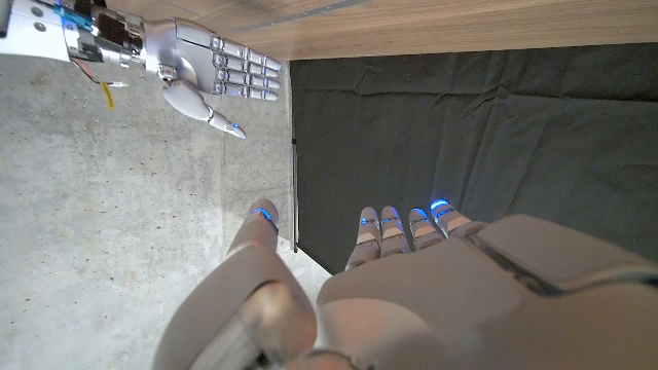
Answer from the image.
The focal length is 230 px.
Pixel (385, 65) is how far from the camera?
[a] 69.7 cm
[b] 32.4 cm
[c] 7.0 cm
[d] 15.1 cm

[a]

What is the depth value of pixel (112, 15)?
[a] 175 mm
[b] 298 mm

[b]

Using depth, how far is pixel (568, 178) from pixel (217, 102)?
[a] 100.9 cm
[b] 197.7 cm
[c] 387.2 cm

[a]

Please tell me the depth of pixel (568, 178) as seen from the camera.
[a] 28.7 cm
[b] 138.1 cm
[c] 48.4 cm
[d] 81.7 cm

[c]

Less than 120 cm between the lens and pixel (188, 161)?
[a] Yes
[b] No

[a]

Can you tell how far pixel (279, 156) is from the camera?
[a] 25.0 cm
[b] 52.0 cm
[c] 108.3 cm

[c]

